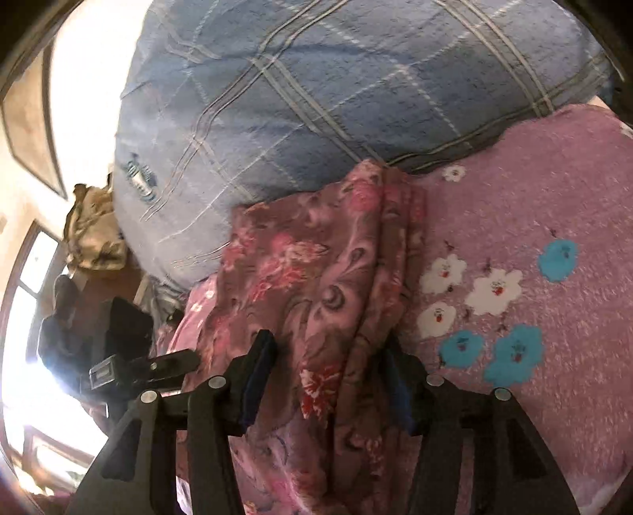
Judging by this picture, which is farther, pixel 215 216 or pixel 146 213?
pixel 146 213

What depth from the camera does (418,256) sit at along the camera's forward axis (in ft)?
0.419

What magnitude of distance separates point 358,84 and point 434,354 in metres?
0.168

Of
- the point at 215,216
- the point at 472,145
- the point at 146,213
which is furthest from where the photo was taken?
the point at 146,213

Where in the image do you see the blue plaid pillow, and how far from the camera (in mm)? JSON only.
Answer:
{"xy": [317, 99], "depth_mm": 151}

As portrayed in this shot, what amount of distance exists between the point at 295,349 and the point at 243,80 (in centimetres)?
21.3

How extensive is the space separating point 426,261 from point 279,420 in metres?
0.110

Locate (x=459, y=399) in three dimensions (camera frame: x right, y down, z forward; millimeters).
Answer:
(46, 42, 61)

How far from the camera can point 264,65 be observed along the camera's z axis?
0.456 feet

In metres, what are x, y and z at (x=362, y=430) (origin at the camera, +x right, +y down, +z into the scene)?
(0.018, 0.065, 0.083)

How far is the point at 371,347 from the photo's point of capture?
98 mm

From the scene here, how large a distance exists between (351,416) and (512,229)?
11.4cm

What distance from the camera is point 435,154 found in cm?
14.8

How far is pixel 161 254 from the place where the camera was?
1.845 ft

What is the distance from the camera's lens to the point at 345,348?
3.73 inches

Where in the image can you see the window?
[28,357]

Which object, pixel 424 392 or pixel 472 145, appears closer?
pixel 424 392

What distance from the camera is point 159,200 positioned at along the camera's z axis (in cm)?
38.6

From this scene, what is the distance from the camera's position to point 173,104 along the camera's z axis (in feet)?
0.678
